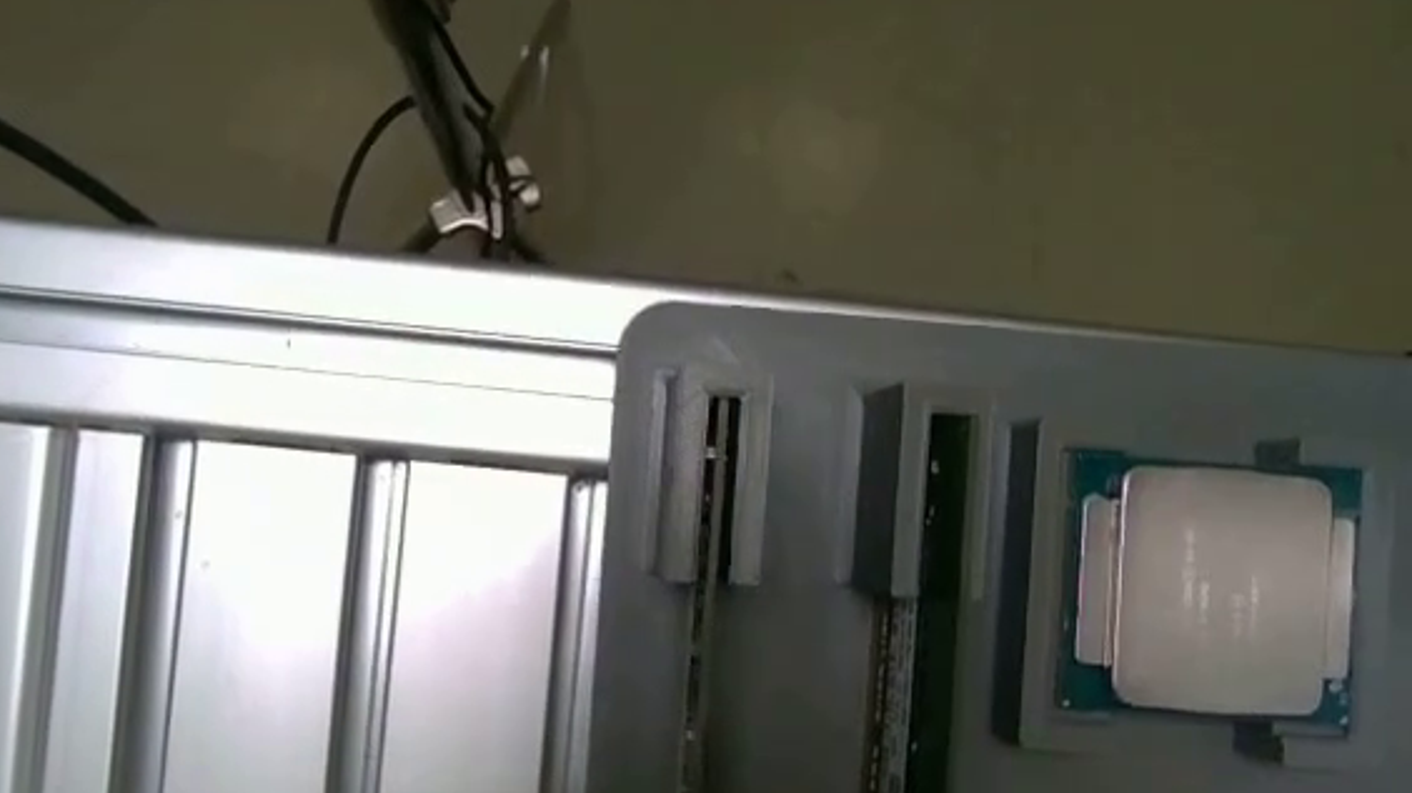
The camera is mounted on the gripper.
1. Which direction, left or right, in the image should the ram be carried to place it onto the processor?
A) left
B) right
B
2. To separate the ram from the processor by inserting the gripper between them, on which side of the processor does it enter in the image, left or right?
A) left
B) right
A
